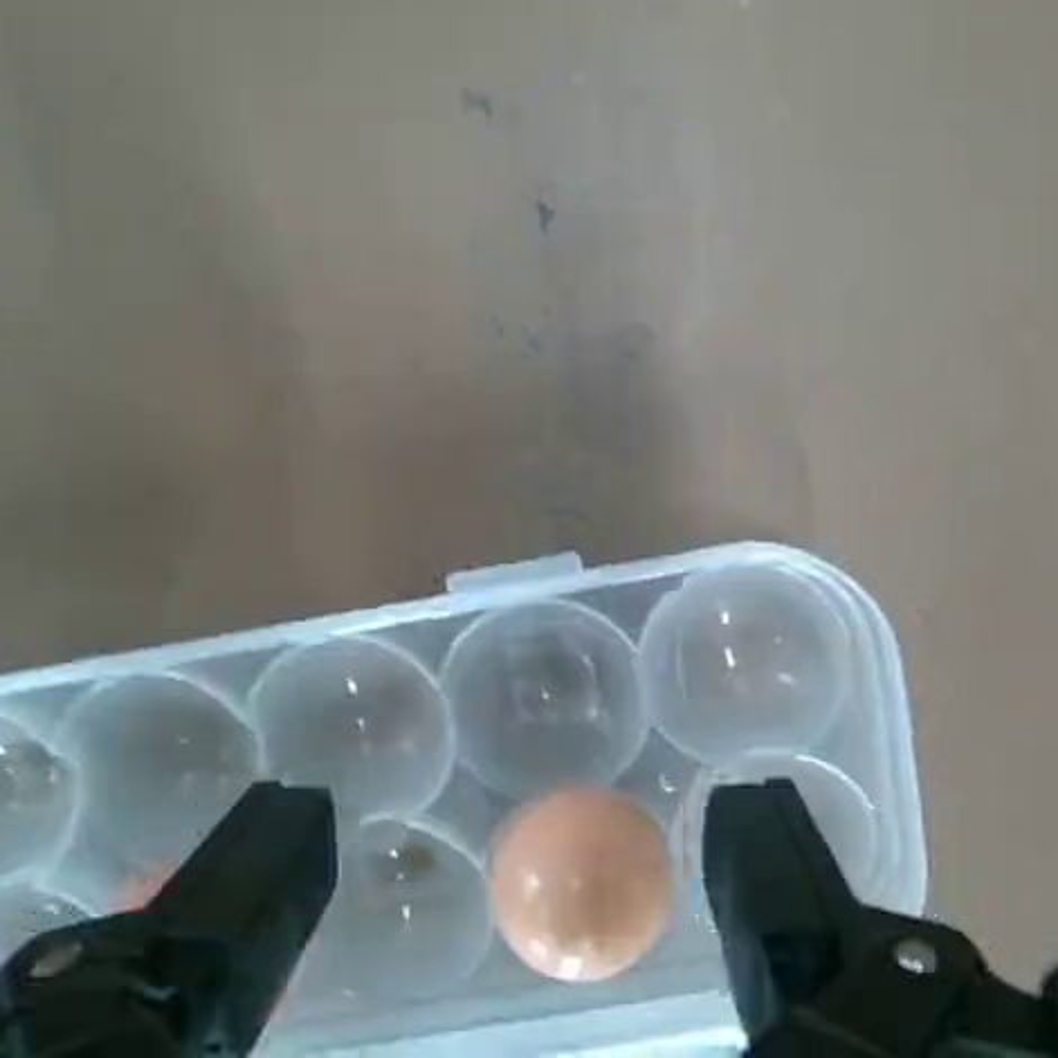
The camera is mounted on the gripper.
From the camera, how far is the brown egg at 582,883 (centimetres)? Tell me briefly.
From the lens, the brown egg at 582,883 is about 19.1 centimetres away.

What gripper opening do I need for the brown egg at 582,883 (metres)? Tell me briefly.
Side to side, the width of the brown egg at 582,883 is about 0.041 metres.

